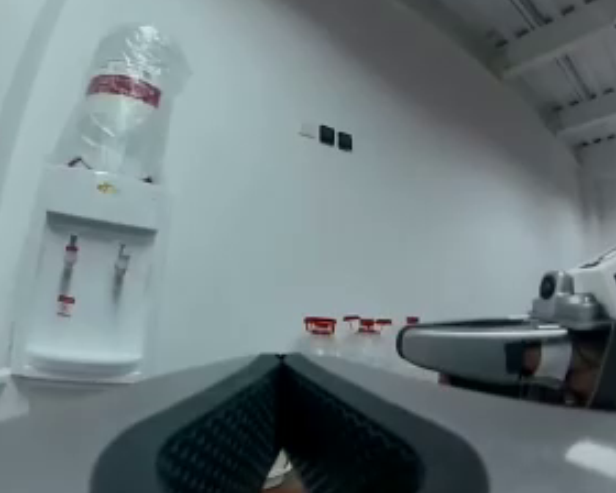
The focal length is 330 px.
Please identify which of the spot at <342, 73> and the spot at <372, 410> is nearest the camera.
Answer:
spot at <372, 410>
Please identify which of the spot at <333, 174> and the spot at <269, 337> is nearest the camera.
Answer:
spot at <269, 337>
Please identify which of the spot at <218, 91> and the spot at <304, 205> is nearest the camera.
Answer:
spot at <218, 91>
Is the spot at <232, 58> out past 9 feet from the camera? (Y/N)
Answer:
N
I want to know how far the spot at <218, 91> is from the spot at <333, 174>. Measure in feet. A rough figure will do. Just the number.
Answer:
2
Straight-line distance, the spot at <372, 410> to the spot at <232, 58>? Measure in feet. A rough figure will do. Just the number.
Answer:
5
